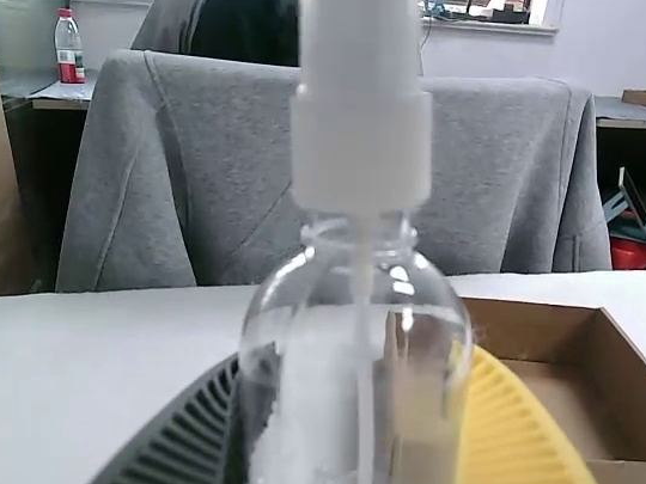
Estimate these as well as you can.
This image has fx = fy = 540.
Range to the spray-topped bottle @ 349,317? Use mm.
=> 88mm
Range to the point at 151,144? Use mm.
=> 436mm
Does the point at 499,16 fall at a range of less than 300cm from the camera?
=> yes
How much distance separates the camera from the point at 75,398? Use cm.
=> 35.2cm
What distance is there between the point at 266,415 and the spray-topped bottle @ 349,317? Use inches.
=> 1.0in
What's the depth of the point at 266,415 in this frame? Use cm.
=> 9.7cm
